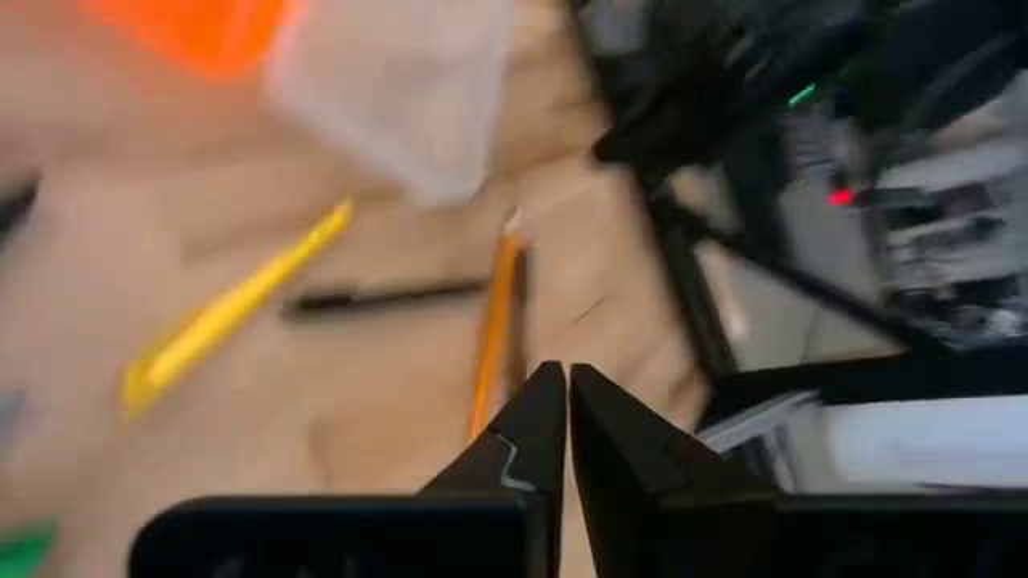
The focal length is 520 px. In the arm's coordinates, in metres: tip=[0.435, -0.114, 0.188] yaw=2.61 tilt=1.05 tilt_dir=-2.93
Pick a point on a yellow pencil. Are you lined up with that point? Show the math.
Yellow pencil: pixel (172, 355)
Going straight down, the gripper lands at: (191, 415)
Offset right in the picture ≈ -0.013 m
Offset up in the picture ≈ 0.024 m
Picture right, in the arm's axes = (cos(yaw), sin(yaw)) = (cos(2.61), sin(2.61)) = (-0.862, 0.507)
Picture up, in the arm's axes = (-sin(yaw), cos(yaw)) = (-0.507, -0.862)
Move = offset right × picture right + offset up × picture up = -0.013 × (-0.862, 0.507) + 0.024 × (-0.507, -0.862) = (-0.001, -0.027) m
Target = tip + move = (0.435, -0.114) + (-0.001, -0.027) = (0.434, -0.141) m
Length of the move = √((-0.001)² + (-0.027)²) = 0.027 m
Lined up (within 0.02 m)? 0.027 ≥ 0.02, so no
